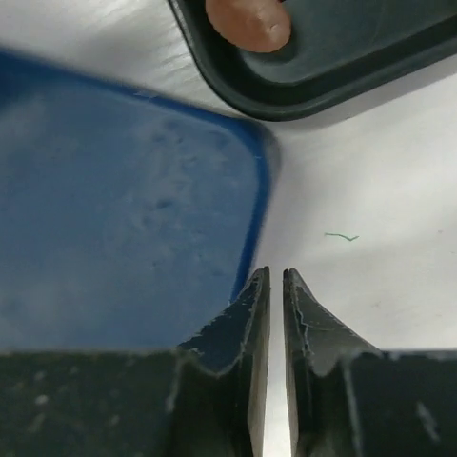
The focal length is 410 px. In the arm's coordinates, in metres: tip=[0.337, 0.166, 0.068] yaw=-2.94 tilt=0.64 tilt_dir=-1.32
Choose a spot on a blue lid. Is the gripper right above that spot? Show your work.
Blue lid: at (72, 190)
Going straight down, the gripper lands at: (282, 231)
Error right in the image ≈ -0.105 m
Error up in the image ≈ 0.021 m
Image right, in the arm's axes = (cos(yaw), sin(yaw)) = (cos(-2.94), sin(-2.94)) = (-0.980, -0.200)
Image up, in the arm's axes = (-sin(yaw), cos(yaw)) = (0.200, -0.980)
Move = error right * image right + error up * image up = -0.105 * (-0.980, -0.200) + 0.021 * (0.200, -0.980) = (0.107, 0.000) m
Goal = tip + move = (0.337, 0.166) + (0.107, 0.000) = (0.444, 0.166) m
Distance to move = sqrt(0.107^2 + 0.000^2) = 0.107 m
Lined up (within 0.02 m)? 0.107 >= 0.02, so no
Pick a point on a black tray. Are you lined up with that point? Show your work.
Black tray: at (364, 40)
Going straight down, the gripper lands at: (282, 231)
Error right in the image ≈ 0.037 m
Error up in the image ≈ 0.090 m
Image right, in the arm's axes = (cos(yaw), sin(yaw)) = (cos(-2.94), sin(-2.94)) = (-0.980, -0.200)
Image up, in the arm's axes = (-sin(yaw), cos(yaw)) = (0.200, -0.980)
Move = error right * image right + error up * image up = 0.037 * (-0.980, -0.200) + 0.090 * (0.200, -0.980) = (-0.018, -0.096) m
Goal = tip + move = (0.337, 0.166) + (-0.018, -0.096) = (0.319, 0.070) m
Distance to move = sqrt((-0.018)^2 + (-0.096)^2) = 0.098 m
Lined up (within 0.02 m)? 0.098 >= 0.02, so no
